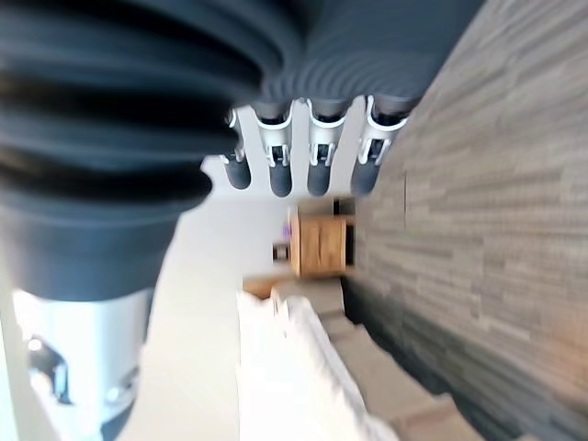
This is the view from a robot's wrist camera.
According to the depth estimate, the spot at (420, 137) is 45.5 in from the camera.
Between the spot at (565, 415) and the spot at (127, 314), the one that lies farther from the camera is the spot at (565, 415).
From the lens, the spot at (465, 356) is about 38.2 in away.
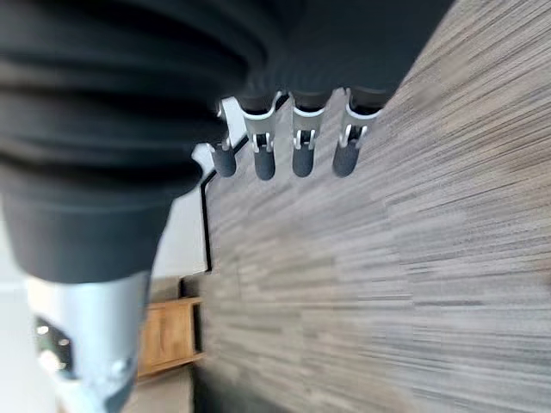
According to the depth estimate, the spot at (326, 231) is 34.5 in from the camera.
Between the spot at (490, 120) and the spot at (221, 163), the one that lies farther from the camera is the spot at (490, 120).
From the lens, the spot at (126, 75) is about 2.0 in away.
